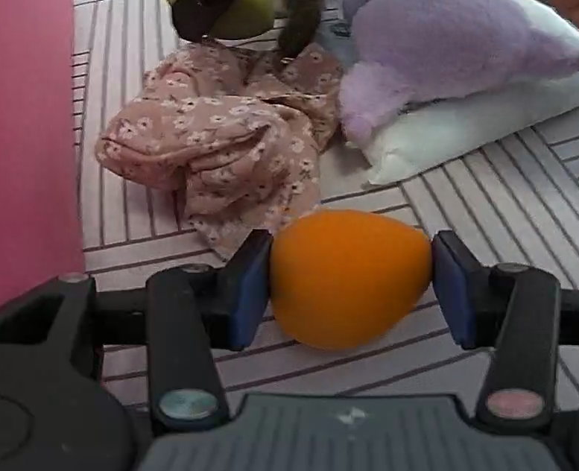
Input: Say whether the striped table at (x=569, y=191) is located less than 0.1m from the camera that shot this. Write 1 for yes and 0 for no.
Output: 0
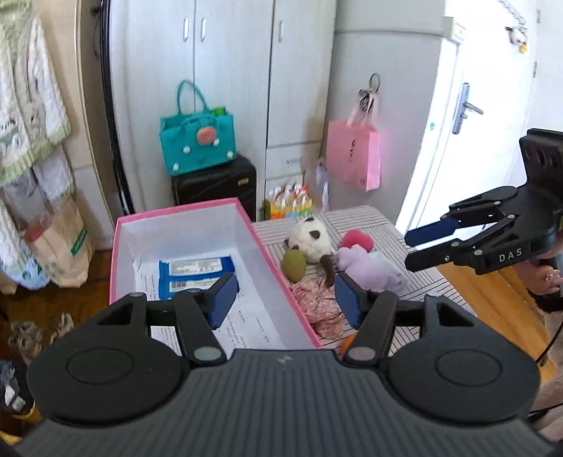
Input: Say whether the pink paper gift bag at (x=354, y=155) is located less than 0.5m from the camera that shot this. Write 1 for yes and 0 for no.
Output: 0
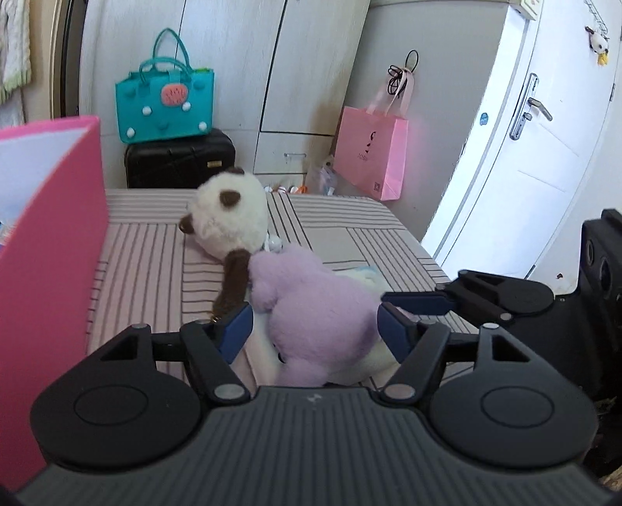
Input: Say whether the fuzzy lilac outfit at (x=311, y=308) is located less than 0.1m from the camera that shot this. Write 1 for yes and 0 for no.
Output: 0
